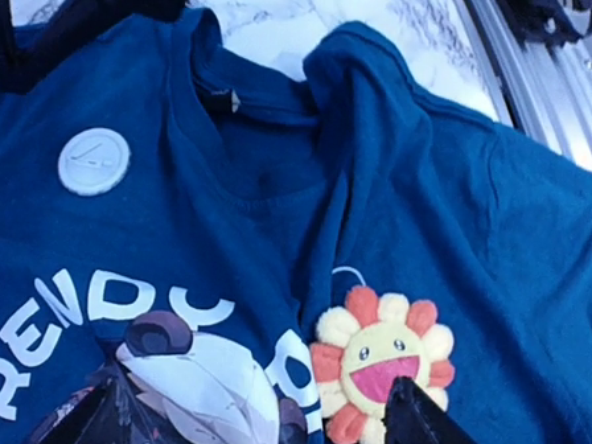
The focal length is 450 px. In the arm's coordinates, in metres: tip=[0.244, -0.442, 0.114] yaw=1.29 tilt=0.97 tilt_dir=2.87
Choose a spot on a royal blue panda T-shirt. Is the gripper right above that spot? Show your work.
Royal blue panda T-shirt: pixel (249, 239)
Spot straight below the gripper: (259, 406)
Offset right in the image ≈ -0.005 m
Offset up in the image ≈ 0.072 m
Image right, in the arm's axes = (cos(yaw), sin(yaw)) = (cos(1.29), sin(1.29)) = (0.277, 0.961)
Image up, in the arm's axes = (-sin(yaw), cos(yaw)) = (-0.961, 0.277)
Move = offset right * image right + offset up * image up = -0.005 * (0.277, 0.961) + 0.072 * (-0.961, 0.277) = (-0.071, 0.015) m
New position = tip + move = (0.244, -0.442) + (-0.071, 0.015) = (0.173, -0.427) m
Distance to move = sqrt((-0.071)^2 + 0.015^2) = 0.073 m
Lined up (within 0.02 m)? 0.073 >= 0.02, so no
